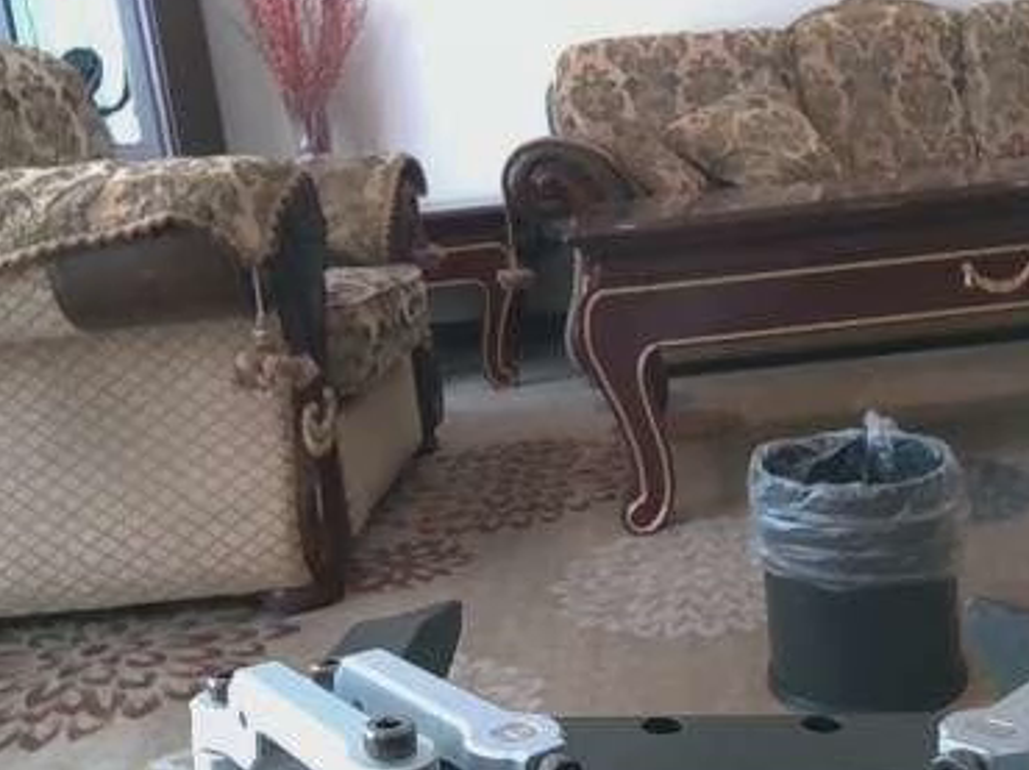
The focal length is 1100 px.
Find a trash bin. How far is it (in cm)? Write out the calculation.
Position in the image: (857, 507)
Edge pixels: (762, 566), (957, 561)
Apparent span = sqrt((957 - 762)^2 + (566 - 561)^2) = 195 px
Physical span ≈ 20.4 cm
Distance from the camera = focal length * physical span / apparent span = 1100 * 20.4 / 195 = 115.1 cm
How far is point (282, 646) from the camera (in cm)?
151.4
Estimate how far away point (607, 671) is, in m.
1.344
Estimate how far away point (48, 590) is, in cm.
156.5
